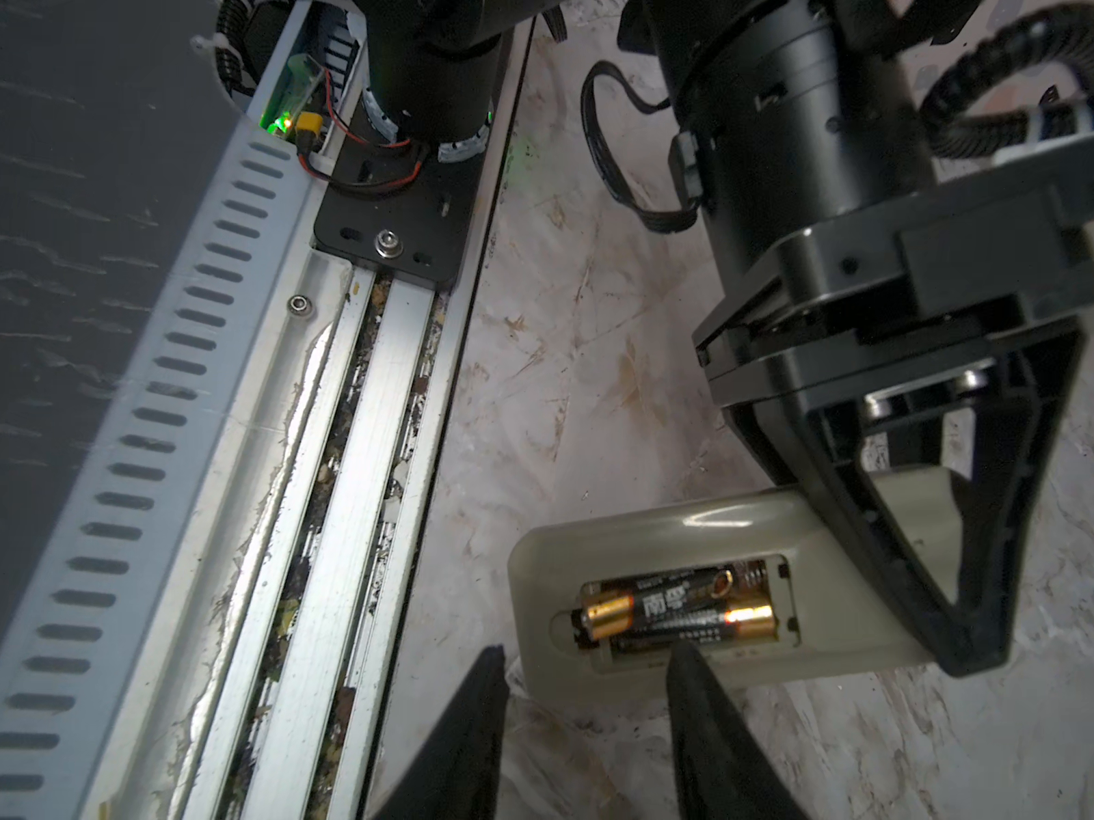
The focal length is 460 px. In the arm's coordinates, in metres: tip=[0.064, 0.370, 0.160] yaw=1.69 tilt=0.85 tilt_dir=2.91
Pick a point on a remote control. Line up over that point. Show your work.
Remote control: at (654, 533)
Spot straight below the gripper: (531, 641)
Gap right in the picture ≈ 0.026 m
Gap up in the picture ≈ 0.026 m
Picture right, in the arm's axes = (cos(yaw), sin(yaw)) = (cos(1.69), sin(1.69)) = (-0.119, 0.993)
Picture up, in the arm's axes = (-sin(yaw), cos(yaw)) = (-0.993, -0.119)
Move = gap right × picture right + gap up × picture up = 0.026 × (-0.119, 0.993) + 0.026 × (-0.993, -0.119) = (-0.029, 0.023) m
Goal = tip + move = (0.064, 0.370) + (-0.029, 0.023) = (0.035, 0.393) m
Distance to move = √((-0.029)² + 0.023²) = 0.037 m
Lined up to begin with (within 0.02 m)? 0.037 ≥ 0.02, so no
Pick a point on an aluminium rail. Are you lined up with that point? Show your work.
Aluminium rail: at (340, 441)
Spot straight below the gripper: (531, 641)
Gap right in the picture ≈ -0.068 m
Gap up in the picture ≈ 0.072 m
Picture right, in the arm's axes = (cos(yaw), sin(yaw)) = (cos(1.69), sin(1.69)) = (-0.119, 0.993)
Picture up, in the arm's axes = (-sin(yaw), cos(yaw)) = (-0.993, -0.119)
Move = gap right × picture right + gap up × picture up = -0.068 × (-0.119, 0.993) + 0.072 × (-0.993, -0.119) = (-0.063, -0.076) m
Goal = tip + move = (0.064, 0.370) + (-0.063, -0.076) = (0.001, 0.294) m
Distance to move = √((-0.063)² + (-0.076)²) = 0.099 m
Lined up (within 0.02 m)? 0.099 ≥ 0.02, so no
